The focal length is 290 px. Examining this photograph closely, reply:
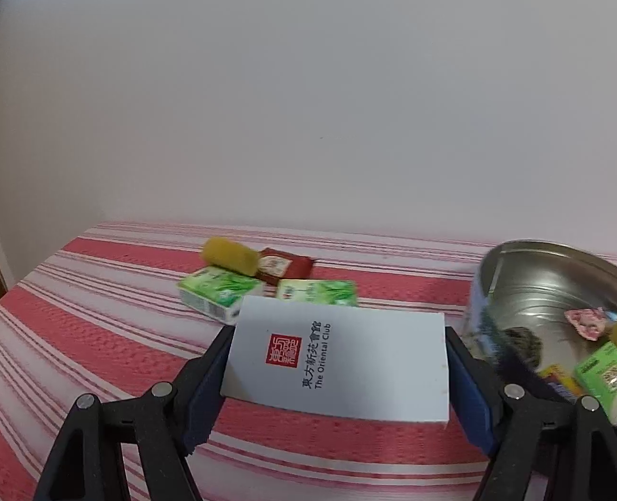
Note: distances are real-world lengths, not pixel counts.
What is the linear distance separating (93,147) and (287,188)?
0.434 meters

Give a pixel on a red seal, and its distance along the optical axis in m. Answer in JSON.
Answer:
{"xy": [284, 351], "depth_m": 0.096}

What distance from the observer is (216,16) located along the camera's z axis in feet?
1.035

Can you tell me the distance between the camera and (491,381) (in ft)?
0.235

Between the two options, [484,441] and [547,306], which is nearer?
[484,441]

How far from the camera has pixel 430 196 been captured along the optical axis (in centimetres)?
39.4

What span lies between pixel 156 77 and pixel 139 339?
0.400 meters

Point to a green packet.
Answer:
(612, 374)

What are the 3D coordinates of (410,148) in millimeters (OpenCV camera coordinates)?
(136, -139, 366)

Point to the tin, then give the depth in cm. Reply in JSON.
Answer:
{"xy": [524, 267], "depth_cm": 26.6}

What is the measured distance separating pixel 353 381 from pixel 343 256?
28.7 cm

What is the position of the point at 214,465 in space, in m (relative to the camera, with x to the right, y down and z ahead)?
(-0.063, 0.134, 0.143)

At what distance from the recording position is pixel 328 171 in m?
0.406

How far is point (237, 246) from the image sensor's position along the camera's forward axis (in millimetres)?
288

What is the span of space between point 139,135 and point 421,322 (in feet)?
1.744

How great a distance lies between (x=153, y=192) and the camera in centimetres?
48.3

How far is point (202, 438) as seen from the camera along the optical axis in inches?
2.78

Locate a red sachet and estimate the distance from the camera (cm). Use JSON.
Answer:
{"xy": [283, 265], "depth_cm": 31.2}

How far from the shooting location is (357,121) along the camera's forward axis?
0.363m

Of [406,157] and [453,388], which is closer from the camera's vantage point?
[453,388]

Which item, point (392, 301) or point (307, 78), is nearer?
point (392, 301)
